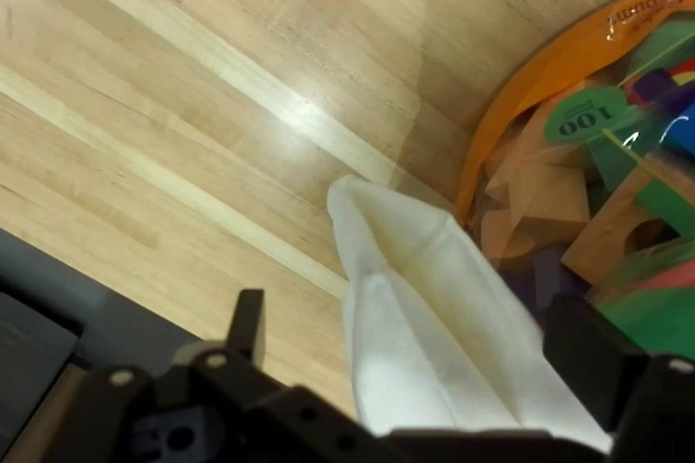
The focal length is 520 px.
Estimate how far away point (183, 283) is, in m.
0.55
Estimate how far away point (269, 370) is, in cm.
62.7
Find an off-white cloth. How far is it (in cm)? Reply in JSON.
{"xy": [451, 370], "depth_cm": 15.6}
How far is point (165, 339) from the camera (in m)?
2.45
